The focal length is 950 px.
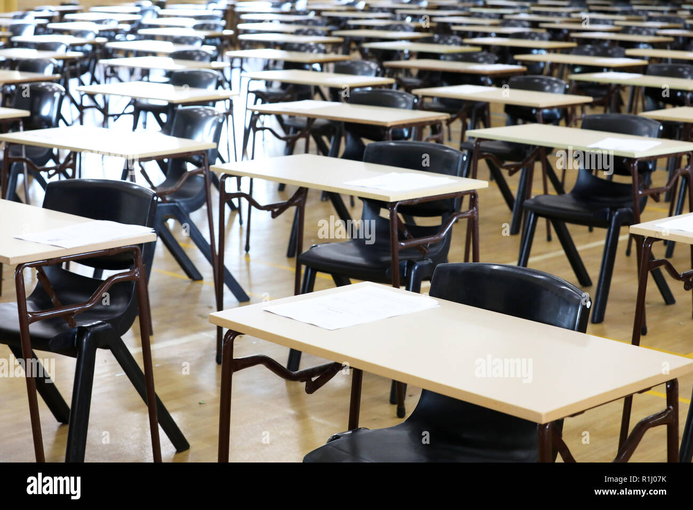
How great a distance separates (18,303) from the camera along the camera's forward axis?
2.56 m

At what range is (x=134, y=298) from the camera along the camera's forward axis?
303cm

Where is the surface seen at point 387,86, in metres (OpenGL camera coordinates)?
(0.35, 1.44, -8.10)

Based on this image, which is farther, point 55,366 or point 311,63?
point 311,63

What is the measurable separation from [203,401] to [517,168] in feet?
7.43

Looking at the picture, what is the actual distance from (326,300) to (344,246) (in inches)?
63.5

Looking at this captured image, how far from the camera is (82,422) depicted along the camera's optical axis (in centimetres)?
279

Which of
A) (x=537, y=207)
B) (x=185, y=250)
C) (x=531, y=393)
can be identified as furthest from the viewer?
(x=185, y=250)

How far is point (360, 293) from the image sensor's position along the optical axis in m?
2.38

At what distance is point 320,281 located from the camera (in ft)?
16.6

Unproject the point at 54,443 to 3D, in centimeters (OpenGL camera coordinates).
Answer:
(-99, -64, -321)

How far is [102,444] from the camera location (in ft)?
10.4

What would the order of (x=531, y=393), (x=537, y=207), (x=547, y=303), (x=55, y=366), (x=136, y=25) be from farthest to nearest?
(x=136, y=25) > (x=537, y=207) > (x=55, y=366) > (x=547, y=303) > (x=531, y=393)

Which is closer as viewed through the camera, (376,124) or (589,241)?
(376,124)

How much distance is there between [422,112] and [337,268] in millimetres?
1855

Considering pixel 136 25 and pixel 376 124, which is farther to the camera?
pixel 136 25

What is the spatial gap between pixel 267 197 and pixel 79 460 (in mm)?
4159

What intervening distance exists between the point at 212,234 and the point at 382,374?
2533 millimetres

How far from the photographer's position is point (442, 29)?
1355cm

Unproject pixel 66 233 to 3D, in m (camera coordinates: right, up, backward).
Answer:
(-0.82, 0.06, -2.77)

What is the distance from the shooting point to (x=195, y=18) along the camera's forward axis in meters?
12.7

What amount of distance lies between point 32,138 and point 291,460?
2215 mm

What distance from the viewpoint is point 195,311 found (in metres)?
4.55
